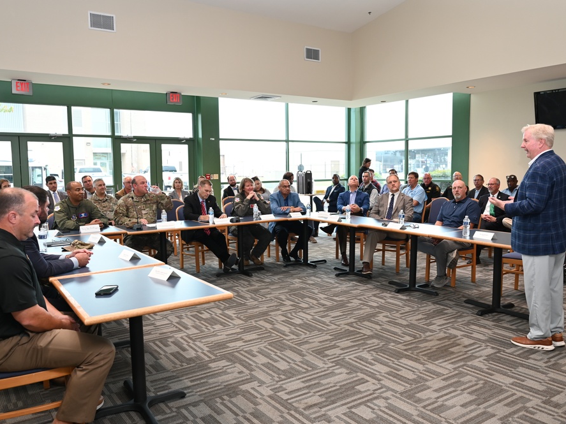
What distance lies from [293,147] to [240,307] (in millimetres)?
7965

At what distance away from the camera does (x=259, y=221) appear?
246 inches

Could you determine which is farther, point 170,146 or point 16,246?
point 170,146

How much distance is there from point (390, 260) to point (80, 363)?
18.7ft

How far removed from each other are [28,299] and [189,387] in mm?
1333

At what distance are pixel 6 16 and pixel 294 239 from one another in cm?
519

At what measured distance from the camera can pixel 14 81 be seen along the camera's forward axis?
22.6 feet

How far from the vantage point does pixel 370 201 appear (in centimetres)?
770

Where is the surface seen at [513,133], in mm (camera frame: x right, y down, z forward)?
(4545, -1545, 8740)

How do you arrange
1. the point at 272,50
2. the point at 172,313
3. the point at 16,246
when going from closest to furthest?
the point at 16,246 < the point at 172,313 < the point at 272,50

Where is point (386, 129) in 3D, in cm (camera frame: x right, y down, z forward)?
(279, -224, 1206)

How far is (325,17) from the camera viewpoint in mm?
8788

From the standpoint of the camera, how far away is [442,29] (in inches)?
307

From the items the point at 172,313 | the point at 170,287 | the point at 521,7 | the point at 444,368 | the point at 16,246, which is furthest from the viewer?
the point at 521,7

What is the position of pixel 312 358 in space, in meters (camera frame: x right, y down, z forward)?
(0.23, 1.14, 3.49)

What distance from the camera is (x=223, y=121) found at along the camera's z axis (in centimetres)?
1124

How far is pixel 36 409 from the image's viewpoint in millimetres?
2188

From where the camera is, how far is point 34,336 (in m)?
2.22

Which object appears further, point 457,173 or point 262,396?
point 457,173

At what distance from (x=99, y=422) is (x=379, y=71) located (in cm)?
812

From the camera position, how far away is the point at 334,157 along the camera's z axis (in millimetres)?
12901

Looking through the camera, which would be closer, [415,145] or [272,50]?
[272,50]

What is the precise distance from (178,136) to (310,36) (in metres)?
4.06
